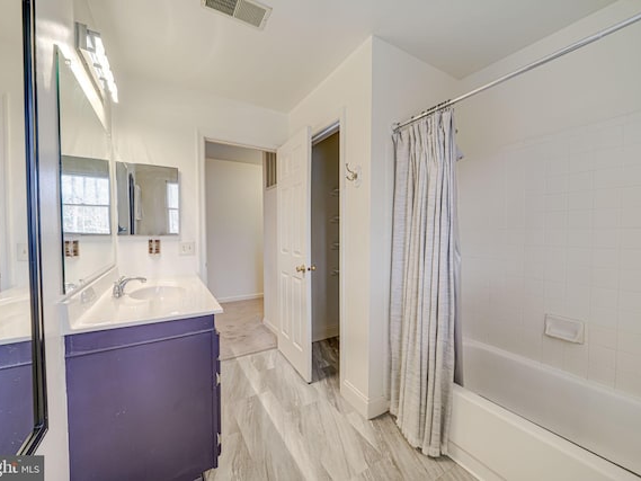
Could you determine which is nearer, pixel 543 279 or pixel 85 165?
pixel 85 165

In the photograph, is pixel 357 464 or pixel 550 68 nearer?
pixel 357 464

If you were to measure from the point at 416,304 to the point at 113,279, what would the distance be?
205 centimetres

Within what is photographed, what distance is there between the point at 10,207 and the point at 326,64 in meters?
1.91

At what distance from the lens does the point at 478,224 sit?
2.04m

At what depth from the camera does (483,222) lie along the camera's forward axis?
2.00 m

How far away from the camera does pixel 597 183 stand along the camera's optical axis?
56.1 inches

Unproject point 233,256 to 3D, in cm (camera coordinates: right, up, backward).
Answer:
(-154, -28, -460)

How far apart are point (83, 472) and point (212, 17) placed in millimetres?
2238

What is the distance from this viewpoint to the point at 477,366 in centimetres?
192

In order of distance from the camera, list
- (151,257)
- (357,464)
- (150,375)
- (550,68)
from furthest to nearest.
(151,257) → (550,68) → (357,464) → (150,375)

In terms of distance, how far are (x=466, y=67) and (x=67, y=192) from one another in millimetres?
2572

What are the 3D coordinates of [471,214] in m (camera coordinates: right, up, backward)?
(1.25, 0.21, -2.08)

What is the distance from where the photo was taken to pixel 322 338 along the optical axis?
298cm

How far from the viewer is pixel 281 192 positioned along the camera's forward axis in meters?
2.49

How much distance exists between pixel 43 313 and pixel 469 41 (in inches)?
99.3

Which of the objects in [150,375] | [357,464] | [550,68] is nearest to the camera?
[150,375]

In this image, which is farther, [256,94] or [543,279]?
[256,94]

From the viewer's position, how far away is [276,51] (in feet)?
5.72

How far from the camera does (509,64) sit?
179 cm

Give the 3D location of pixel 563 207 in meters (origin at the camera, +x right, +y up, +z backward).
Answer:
(1.52, 0.20, -1.55)

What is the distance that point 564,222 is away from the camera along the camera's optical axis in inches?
61.0

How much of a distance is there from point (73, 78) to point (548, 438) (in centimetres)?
256
